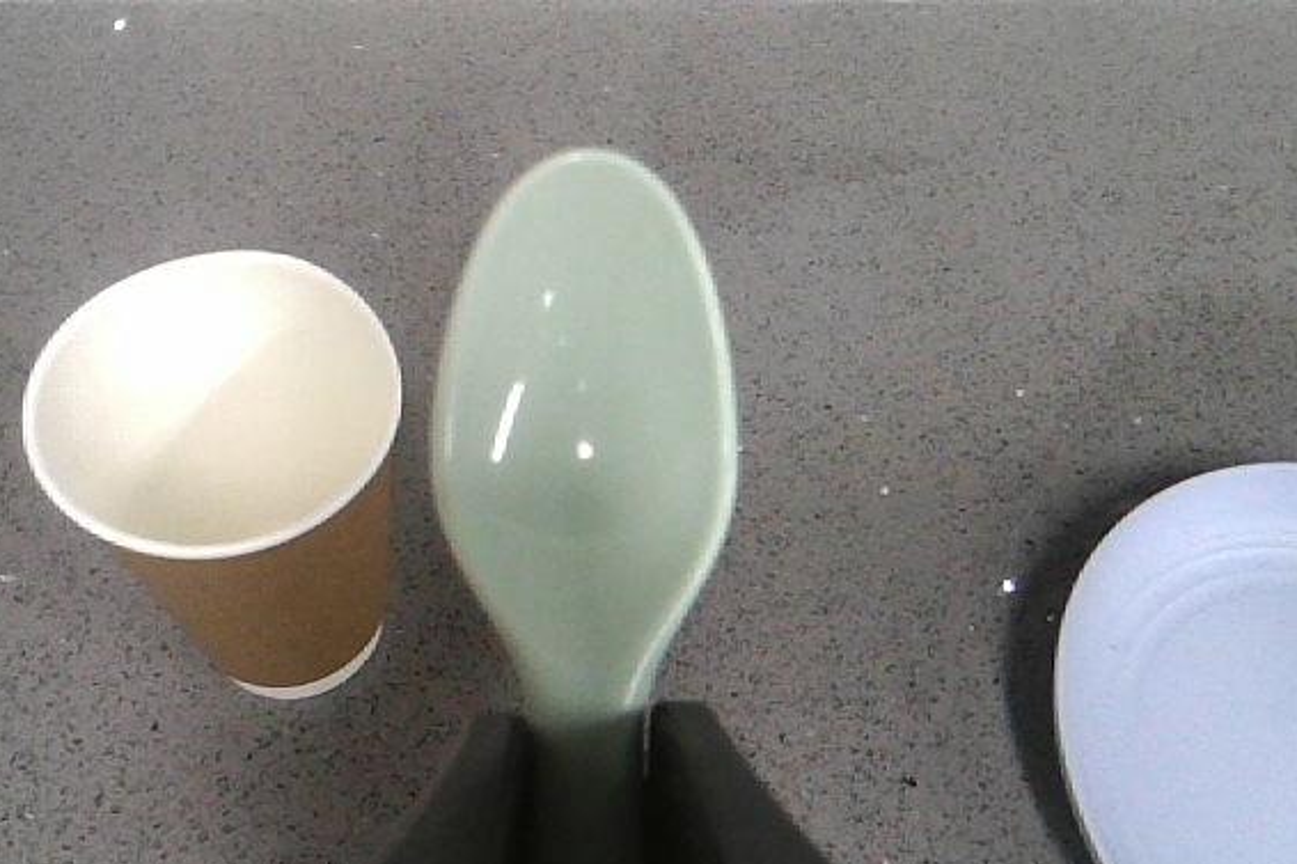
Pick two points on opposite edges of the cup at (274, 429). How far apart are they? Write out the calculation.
Real span ≈ 8.4 cm
Edges: (135, 572), (379, 324)
Apparent span = √((379 − 135)² + (572 − 324)²) = 348 px
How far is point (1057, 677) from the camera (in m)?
0.353
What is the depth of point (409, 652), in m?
0.377
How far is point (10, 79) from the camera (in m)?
0.504
